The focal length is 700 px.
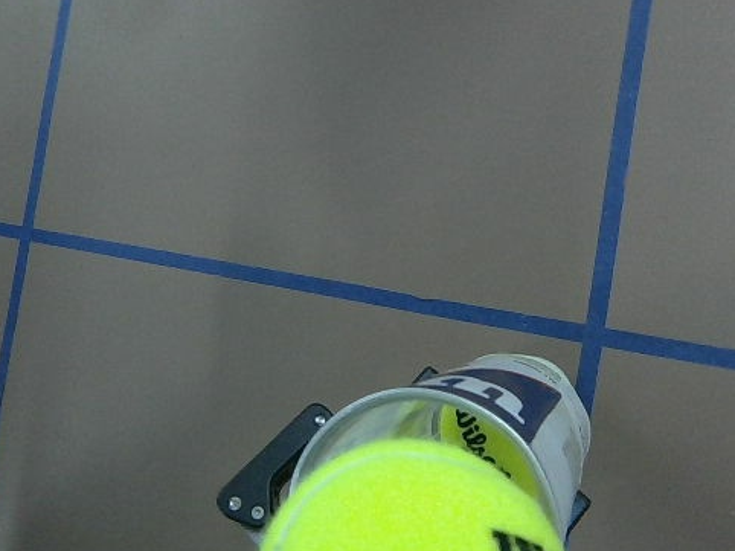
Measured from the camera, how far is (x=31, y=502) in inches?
19.64

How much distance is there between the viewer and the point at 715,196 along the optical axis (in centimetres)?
36.2

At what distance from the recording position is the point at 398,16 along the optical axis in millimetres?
426

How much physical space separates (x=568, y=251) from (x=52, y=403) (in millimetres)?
367

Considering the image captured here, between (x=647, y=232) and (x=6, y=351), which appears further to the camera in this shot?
(x=6, y=351)

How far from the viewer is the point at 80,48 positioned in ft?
1.664

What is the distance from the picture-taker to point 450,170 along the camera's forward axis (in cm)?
41.0

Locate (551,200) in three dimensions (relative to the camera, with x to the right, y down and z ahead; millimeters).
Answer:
(101, -41, 390)

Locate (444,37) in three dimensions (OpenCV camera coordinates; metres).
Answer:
(0.045, -0.140, 0.416)

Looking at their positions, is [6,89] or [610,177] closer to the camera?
[610,177]

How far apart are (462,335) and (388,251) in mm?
66

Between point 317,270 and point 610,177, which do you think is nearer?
point 610,177

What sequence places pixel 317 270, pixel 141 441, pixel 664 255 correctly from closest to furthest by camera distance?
1. pixel 664 255
2. pixel 317 270
3. pixel 141 441

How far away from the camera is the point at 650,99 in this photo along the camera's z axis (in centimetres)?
37.5

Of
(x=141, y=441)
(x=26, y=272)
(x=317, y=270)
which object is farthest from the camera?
(x=26, y=272)

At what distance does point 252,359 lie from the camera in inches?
17.55

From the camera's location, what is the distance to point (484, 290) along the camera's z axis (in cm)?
39.9

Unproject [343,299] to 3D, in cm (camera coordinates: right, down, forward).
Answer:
(-1.4, 1.5, 42.7)

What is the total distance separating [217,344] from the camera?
1.493 ft

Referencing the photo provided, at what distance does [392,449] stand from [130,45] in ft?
1.448

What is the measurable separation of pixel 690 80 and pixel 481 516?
12.62 inches

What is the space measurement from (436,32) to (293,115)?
102 millimetres

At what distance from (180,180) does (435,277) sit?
0.618ft
